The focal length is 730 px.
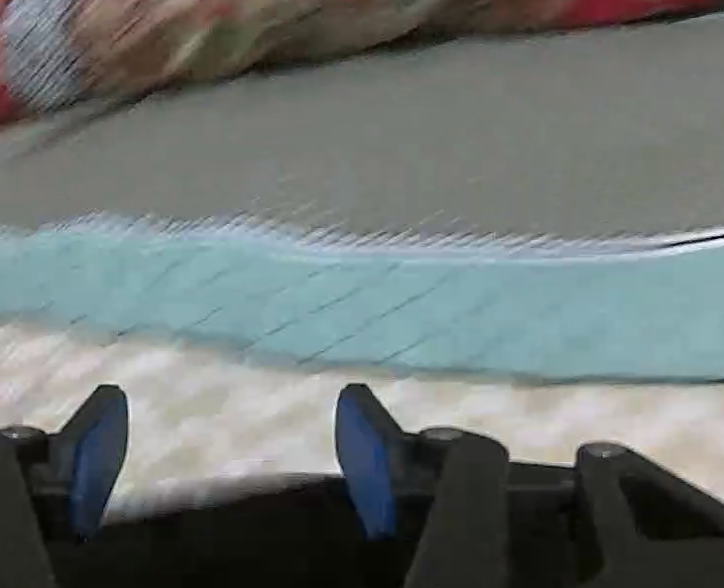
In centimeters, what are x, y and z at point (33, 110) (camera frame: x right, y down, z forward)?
(-28.5, -16.0, 58.7)

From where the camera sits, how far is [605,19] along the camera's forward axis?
46.4 cm

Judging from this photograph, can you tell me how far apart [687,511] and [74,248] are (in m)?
0.428

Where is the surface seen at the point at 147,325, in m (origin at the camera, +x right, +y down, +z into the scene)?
(-0.111, 0.017, 0.373)

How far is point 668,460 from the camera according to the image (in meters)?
0.244

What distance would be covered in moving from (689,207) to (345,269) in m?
0.176

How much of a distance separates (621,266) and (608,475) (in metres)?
0.252

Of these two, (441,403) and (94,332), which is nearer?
(441,403)

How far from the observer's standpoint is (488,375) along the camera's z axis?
30.3 centimetres

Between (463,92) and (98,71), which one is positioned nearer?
(463,92)

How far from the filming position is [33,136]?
573 millimetres

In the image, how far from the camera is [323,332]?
13.64 inches

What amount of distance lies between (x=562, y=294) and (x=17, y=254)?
13.62 inches

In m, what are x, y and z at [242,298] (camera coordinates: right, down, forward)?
(-0.061, 0.003, 0.375)

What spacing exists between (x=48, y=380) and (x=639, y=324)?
286 mm

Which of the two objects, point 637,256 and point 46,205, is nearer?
point 637,256

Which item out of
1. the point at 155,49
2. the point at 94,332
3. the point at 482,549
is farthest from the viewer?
the point at 155,49

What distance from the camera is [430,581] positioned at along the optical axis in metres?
0.066

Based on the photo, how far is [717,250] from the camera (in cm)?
30.9

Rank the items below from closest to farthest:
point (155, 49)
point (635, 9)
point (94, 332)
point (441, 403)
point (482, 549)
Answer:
1. point (482, 549)
2. point (441, 403)
3. point (94, 332)
4. point (635, 9)
5. point (155, 49)

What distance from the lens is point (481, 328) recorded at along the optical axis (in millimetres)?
324

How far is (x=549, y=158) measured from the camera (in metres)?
0.396

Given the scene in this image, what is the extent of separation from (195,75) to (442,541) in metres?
0.535
